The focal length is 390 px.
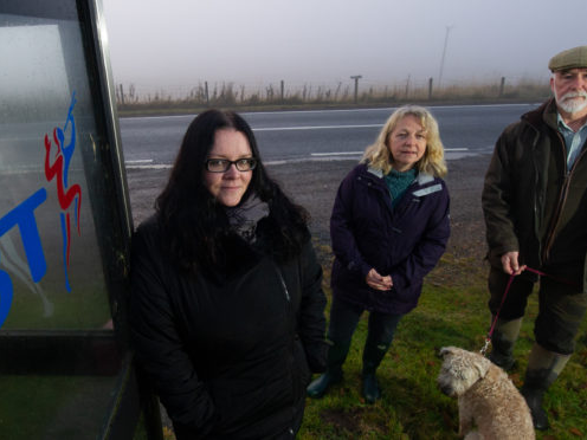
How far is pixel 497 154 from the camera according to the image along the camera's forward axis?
263 cm

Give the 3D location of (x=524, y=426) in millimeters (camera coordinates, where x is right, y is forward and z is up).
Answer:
(1254, 2174, -1121)

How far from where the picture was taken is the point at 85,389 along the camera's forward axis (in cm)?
134

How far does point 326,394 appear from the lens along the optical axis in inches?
111

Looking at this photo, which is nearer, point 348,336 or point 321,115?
point 348,336

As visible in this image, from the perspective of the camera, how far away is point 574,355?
3.22 metres

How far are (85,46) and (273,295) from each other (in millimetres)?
1084

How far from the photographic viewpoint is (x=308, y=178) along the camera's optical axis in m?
7.46

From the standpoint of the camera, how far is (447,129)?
12347 millimetres

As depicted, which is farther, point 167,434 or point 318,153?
point 318,153

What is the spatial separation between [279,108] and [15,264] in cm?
1829

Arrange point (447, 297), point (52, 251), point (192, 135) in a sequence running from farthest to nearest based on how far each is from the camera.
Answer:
point (447, 297)
point (192, 135)
point (52, 251)

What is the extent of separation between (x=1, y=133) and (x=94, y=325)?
792 millimetres

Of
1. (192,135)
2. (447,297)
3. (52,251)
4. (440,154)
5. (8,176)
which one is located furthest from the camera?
(447,297)

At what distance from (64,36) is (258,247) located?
0.93 metres

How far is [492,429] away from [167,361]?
1.85 m

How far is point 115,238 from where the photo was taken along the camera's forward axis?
1.43 metres

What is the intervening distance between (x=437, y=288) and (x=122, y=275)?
3.42m

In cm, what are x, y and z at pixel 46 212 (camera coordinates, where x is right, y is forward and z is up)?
(-69, 107, 2)

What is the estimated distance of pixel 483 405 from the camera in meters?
2.31

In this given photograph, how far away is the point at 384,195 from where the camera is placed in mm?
2364

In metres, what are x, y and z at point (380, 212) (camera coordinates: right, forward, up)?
(0.52, 2.40, 0.05)
